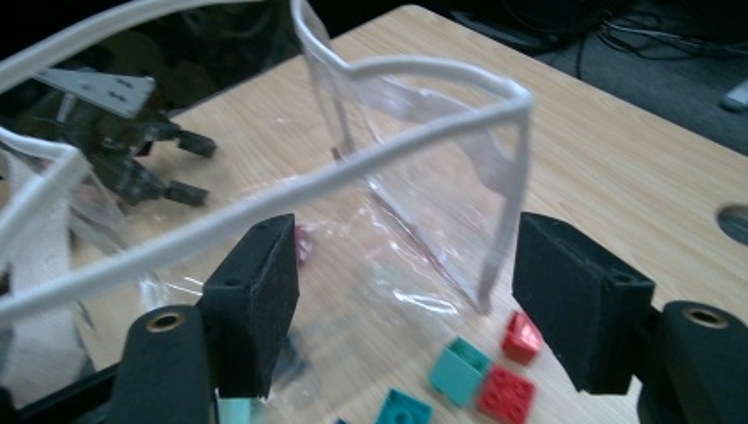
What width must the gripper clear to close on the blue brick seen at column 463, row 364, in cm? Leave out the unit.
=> 3.1
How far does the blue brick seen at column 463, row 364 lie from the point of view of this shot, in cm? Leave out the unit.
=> 26.3
